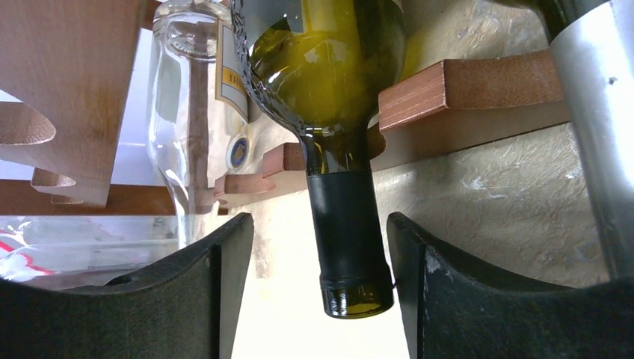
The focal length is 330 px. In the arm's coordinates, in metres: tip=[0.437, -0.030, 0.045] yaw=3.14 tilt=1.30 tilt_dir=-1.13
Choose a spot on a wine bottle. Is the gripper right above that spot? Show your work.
Wine bottle: at (320, 48)
Where the gripper would land: (375, 219)
Offset right in the image ≈ 0.039 m, ignoring height (the point only appears left of the landing spot because of the viewpoint)
Offset up in the image ≈ 0.056 m
Image right, in the arm's axes = (cos(yaw), sin(yaw)) = (cos(3.14), sin(3.14)) = (-1.000, 0.002)
Image up, in the arm's axes = (-sin(yaw), cos(yaw)) = (-0.002, -1.000)
Move = offset right × image right + offset up × image up = 0.039 × (-1.000, 0.002) + 0.056 × (-0.002, -1.000) = (-0.039, -0.056) m
New position = tip + move = (0.437, -0.030) + (-0.039, -0.056) = (0.398, -0.086) m
Distance to move = √((-0.039)² + (-0.056)²) = 0.068 m
Lined up (within 0.02 m)? 0.068 ≥ 0.02, so no
